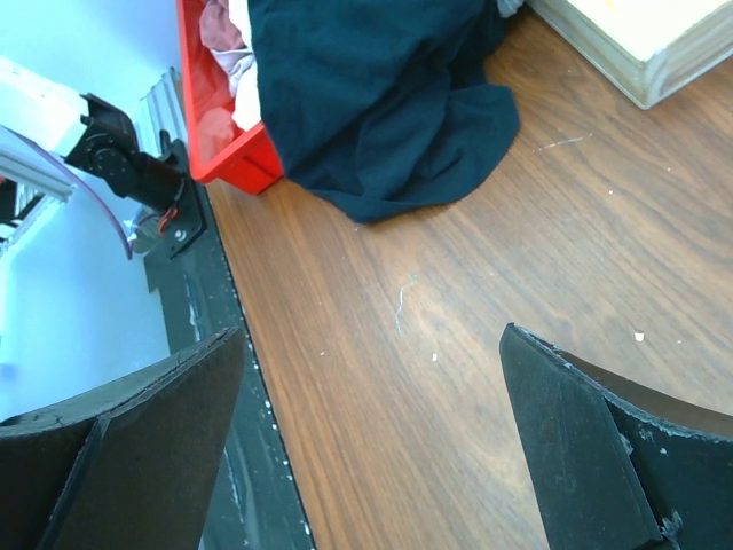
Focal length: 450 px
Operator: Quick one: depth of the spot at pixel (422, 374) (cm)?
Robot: 35.1 cm.
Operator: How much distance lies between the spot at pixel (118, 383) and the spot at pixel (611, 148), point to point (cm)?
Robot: 34.6 cm.
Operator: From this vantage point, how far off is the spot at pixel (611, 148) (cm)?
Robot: 32.7 cm.
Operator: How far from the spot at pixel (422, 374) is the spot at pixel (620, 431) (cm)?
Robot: 27.7 cm.
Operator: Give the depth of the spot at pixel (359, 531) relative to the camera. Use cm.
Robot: 33.8 cm.
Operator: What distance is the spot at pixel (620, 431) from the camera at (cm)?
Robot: 7.7 cm.
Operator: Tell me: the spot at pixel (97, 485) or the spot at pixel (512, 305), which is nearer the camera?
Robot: The spot at pixel (97, 485).
